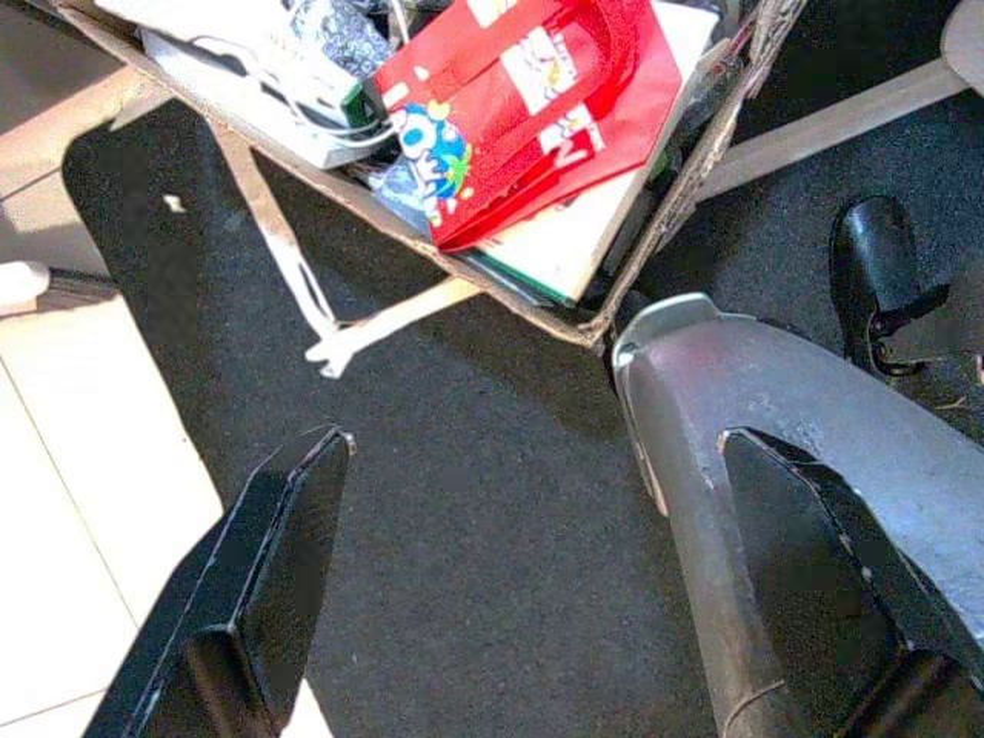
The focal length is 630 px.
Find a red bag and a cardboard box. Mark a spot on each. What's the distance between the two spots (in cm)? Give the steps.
Red bag: pixel (520, 103), depth ≈ 42.7 cm
Cardboard box: pixel (757, 54), depth ≈ 39.5 cm
Offset across the image ≈ 15.1 cm
Depth offset = 42.7 - 39.5 = 3.2 cm
Total distance = sqrt(offset across the image^2 + depth offset^2) = sqrt(15.1^2 + 3.2^2) = 15.4 cm
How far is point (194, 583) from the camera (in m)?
0.070
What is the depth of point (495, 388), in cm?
61.8
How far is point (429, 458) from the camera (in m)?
0.638
